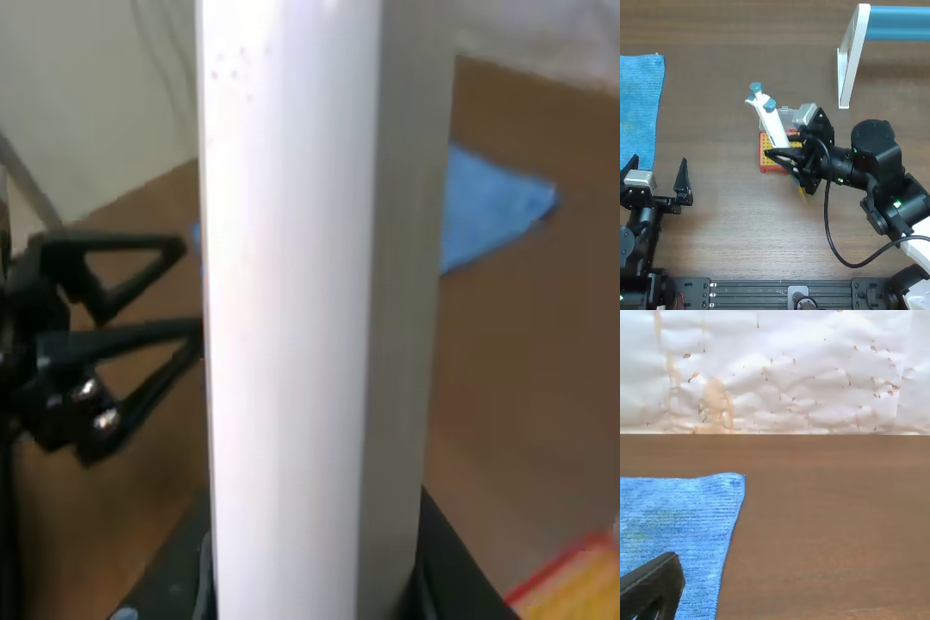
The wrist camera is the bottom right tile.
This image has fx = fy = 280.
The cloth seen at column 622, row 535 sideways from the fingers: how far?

That's 23.4 centimetres to the left.

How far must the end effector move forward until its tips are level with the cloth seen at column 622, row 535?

Approximately 17.7 centimetres.

